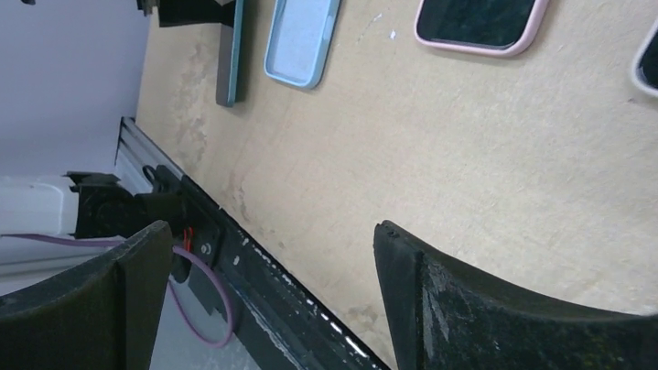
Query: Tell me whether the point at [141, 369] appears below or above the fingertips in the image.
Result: In the image, the point at [141, 369] is below the fingertips.
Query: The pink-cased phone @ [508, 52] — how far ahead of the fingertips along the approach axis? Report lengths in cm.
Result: Something like 11.9 centimetres.
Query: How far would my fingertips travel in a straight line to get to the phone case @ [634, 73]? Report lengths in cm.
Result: Distance is 18.4 centimetres.
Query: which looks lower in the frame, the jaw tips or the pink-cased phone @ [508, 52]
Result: In the frame, the jaw tips appear lower than the pink-cased phone @ [508, 52].
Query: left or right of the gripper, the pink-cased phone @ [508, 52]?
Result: Easy: right.
